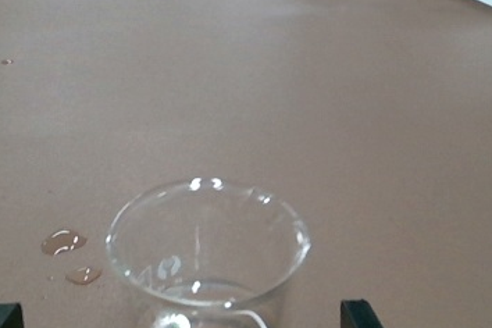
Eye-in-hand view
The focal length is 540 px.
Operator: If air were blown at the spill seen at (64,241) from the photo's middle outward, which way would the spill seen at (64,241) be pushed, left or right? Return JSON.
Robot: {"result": "left"}
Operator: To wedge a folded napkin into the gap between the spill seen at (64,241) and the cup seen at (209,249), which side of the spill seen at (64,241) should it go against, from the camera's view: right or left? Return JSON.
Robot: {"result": "right"}
